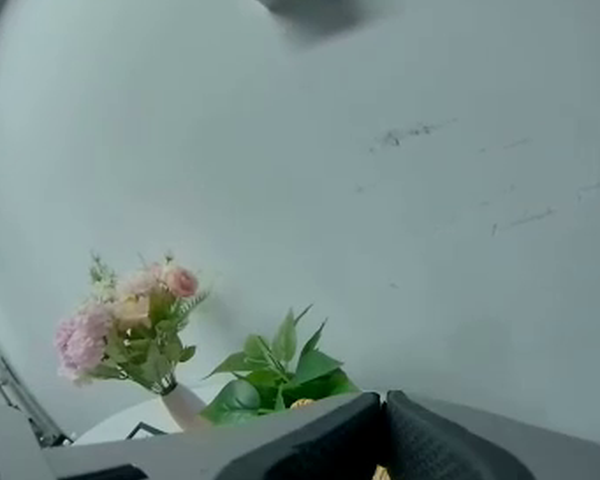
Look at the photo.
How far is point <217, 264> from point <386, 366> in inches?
13.3 in

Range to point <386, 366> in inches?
16.2 in

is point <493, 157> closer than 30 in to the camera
Yes

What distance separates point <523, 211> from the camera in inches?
10.8 in

